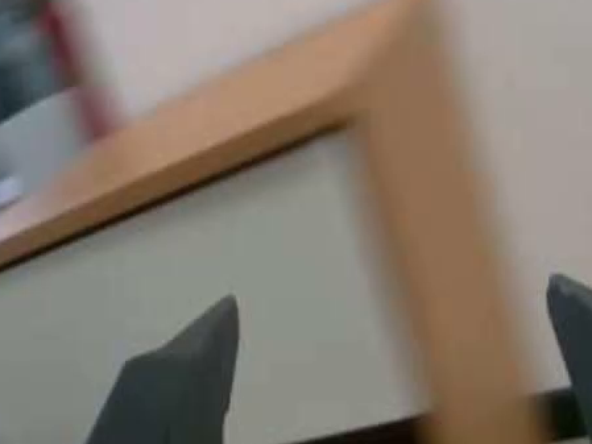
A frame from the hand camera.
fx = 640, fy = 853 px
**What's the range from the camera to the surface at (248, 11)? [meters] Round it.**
Around 0.71 m

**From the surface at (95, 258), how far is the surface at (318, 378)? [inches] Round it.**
Around 6 in

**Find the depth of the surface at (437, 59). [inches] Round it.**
Around 26 in

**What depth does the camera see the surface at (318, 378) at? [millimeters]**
Around 421 mm

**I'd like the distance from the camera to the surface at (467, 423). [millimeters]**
Around 526 mm

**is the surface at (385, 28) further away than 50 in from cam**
No

